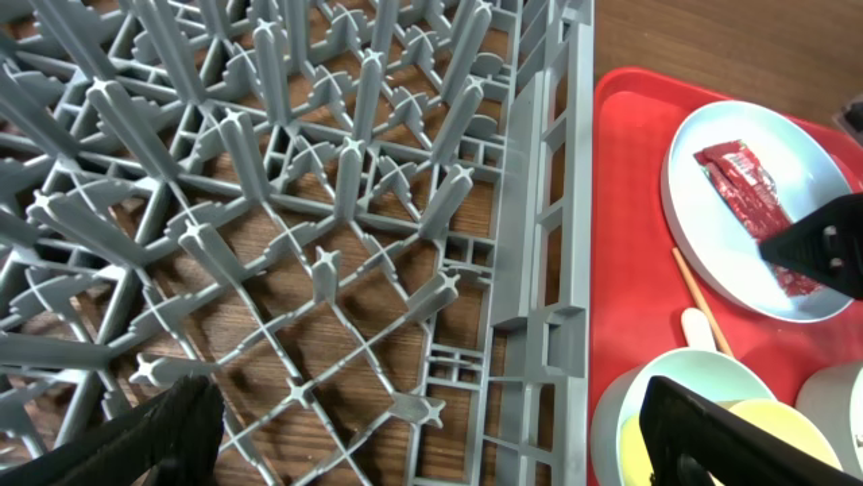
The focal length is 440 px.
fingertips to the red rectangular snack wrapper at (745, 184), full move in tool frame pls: Right 25.3 centimetres, down 3.9 centimetres, forward 26.7 centimetres
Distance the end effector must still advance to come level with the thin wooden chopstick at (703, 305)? 19.2 centimetres
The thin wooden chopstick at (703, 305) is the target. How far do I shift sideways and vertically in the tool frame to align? Right 19.6 centimetres, down 10.6 centimetres
